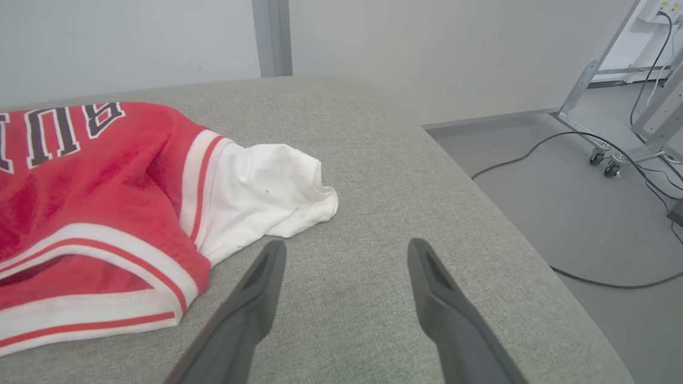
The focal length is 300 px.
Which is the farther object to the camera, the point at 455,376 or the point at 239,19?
the point at 239,19

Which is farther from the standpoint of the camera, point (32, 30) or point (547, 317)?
point (32, 30)

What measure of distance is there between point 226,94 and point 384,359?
29.1 centimetres

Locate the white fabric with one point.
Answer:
[261,190]

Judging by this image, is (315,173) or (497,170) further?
(497,170)

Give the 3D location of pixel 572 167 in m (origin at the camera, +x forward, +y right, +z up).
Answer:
(0.801, 0.626, 0.065)

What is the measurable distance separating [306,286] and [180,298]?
0.066 meters

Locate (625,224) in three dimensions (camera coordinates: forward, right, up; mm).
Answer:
(671, 655, -75)

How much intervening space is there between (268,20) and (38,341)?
493 mm

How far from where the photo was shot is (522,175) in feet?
2.522

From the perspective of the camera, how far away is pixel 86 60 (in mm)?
403

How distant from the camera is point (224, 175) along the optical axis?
0.181m

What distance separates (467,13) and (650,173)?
2.331 feet

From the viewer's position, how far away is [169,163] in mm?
178

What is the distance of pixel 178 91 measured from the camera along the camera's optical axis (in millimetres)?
318

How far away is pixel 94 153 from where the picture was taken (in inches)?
6.72

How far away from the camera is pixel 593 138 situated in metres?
0.868

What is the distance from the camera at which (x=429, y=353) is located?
0.153 meters
